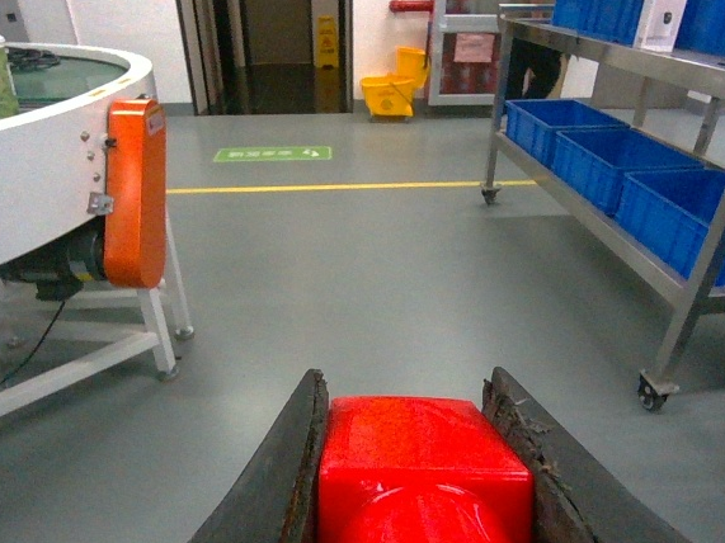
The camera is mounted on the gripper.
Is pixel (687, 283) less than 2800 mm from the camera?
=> Yes.
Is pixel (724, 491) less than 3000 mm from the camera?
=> Yes.
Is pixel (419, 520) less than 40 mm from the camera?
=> No.
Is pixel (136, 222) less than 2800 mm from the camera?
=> Yes.
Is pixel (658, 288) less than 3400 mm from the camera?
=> Yes.
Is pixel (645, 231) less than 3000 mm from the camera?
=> Yes.
